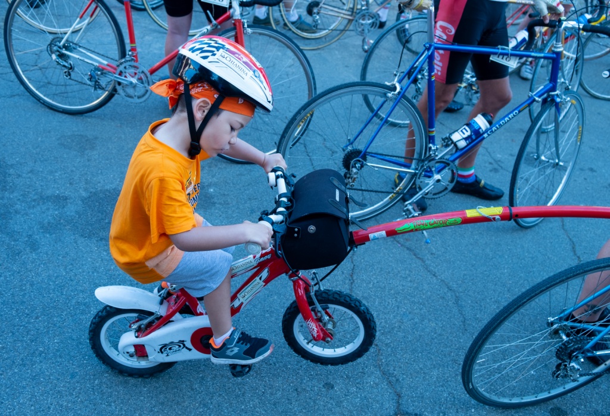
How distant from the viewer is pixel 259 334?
2.60 m

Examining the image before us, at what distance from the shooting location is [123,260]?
1.82 metres

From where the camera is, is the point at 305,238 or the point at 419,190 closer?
the point at 305,238

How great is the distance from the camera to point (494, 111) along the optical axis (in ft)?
11.6

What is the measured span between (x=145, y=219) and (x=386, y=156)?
1.83 meters

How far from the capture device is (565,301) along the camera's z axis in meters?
2.20

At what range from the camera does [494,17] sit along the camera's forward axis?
3.08 m

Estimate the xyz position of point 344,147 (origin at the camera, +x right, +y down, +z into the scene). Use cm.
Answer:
(26, -40, 314)

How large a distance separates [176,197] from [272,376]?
1.23m

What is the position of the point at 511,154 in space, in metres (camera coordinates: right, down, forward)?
(1.94, -0.51, 4.46)

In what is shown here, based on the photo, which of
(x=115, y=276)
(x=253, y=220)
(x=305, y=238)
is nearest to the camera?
(x=305, y=238)

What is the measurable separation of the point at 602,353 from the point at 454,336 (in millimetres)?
750

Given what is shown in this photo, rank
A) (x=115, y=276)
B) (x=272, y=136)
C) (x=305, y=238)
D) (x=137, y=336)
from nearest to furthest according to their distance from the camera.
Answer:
1. (x=305, y=238)
2. (x=137, y=336)
3. (x=115, y=276)
4. (x=272, y=136)

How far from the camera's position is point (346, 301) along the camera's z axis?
2123 millimetres

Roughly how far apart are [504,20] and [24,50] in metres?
3.83

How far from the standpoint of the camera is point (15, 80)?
14.7 feet

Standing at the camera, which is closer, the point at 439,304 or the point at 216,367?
the point at 216,367

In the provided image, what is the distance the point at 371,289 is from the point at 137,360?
1.42 meters

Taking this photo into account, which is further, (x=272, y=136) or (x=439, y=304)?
(x=272, y=136)

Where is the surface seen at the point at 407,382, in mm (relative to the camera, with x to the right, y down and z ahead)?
(528, 898, 2438)

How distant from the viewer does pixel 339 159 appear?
3367 mm

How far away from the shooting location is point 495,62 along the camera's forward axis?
3.23 metres

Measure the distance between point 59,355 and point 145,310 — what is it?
2.10ft
